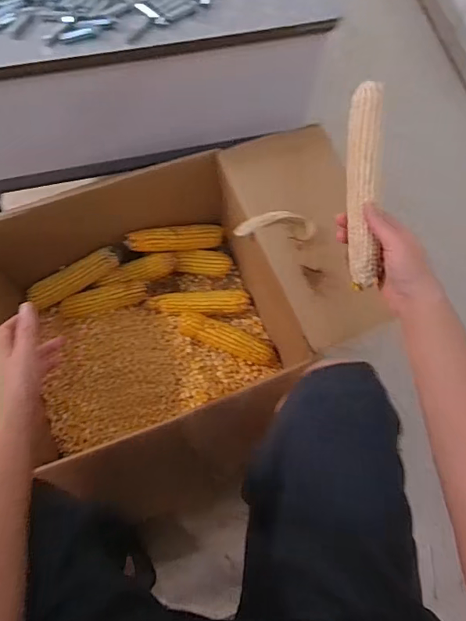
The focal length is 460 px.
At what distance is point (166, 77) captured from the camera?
92.3cm

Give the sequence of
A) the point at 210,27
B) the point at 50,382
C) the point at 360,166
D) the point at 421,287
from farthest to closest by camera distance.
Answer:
the point at 50,382 > the point at 210,27 > the point at 360,166 > the point at 421,287

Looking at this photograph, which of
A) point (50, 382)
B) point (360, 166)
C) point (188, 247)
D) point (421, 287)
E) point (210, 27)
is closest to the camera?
point (421, 287)

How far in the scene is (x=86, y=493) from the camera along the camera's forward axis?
646 millimetres

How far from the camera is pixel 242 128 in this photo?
105.9 centimetres

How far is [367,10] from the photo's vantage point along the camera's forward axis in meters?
1.573

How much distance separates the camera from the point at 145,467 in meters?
0.688

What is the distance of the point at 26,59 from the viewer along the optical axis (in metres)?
0.649

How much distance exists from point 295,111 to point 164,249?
450mm

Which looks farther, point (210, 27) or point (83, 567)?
point (210, 27)

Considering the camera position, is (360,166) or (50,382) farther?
(50,382)

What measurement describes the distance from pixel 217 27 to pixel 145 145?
0.350m

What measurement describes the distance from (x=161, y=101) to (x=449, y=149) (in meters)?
0.886

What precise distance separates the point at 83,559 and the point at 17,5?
0.738 meters

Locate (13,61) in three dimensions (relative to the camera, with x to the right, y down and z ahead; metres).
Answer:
(-0.307, -0.348, 0.645)

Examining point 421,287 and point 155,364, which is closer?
point 421,287

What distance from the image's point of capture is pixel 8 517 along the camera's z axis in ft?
1.304

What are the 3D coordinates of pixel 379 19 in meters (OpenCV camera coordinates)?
(0.484, -0.962, 1.522)

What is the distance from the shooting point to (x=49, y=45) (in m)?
0.652

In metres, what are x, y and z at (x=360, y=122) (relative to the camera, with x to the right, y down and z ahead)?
(0.135, -0.200, 0.489)

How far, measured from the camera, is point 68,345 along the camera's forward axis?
0.918 m

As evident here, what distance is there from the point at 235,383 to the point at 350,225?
50.3 centimetres

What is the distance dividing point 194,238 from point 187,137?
0.242 m
